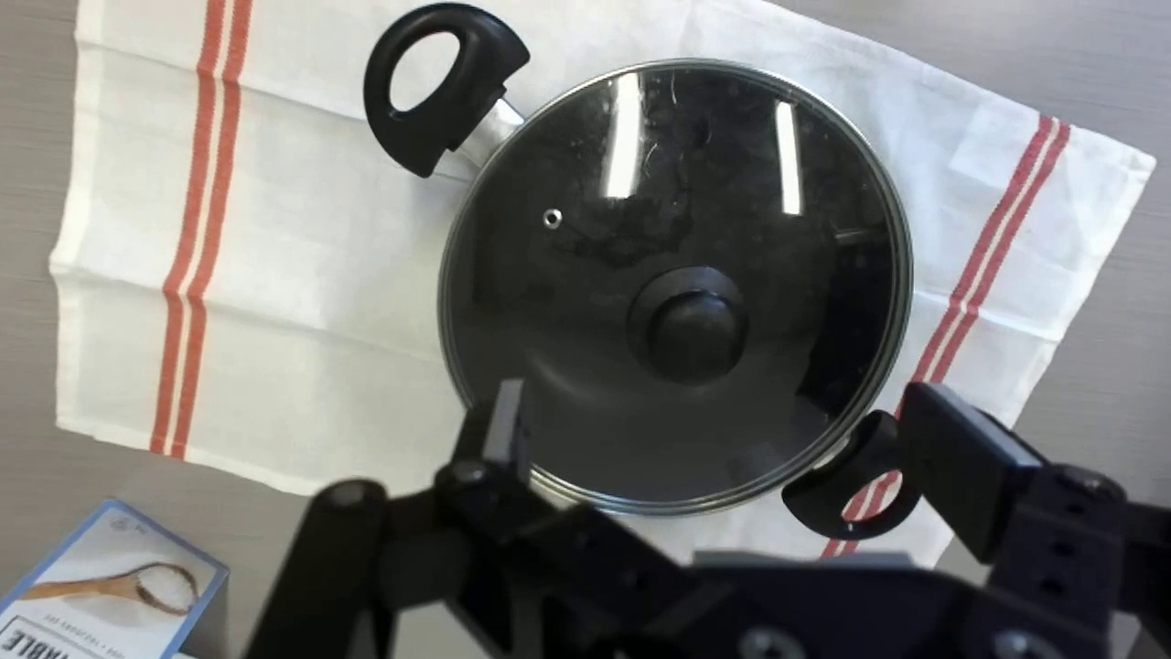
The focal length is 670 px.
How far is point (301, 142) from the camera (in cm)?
42.9
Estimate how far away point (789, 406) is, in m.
0.386
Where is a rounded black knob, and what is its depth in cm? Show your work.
Pixel: (697, 326)
Opposite edges: (646, 337), (744, 337)
Size in pixels = 744 − 646 = 98 px
Actual size ≈ 5.2 cm
Depth = focal length × actual size ÷ size in pixels = 670 × 5.2 ÷ 98 = 35.6 cm
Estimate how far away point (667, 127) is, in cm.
33.3
